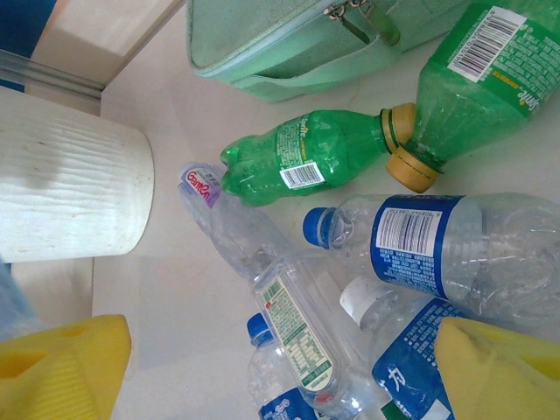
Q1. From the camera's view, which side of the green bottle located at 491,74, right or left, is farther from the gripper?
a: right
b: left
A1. a: right

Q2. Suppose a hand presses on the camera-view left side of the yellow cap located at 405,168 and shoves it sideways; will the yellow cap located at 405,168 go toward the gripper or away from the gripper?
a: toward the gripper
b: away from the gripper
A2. b: away from the gripper

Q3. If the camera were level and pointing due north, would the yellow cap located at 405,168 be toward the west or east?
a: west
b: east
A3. b: east

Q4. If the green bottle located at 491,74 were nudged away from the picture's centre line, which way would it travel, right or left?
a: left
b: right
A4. b: right

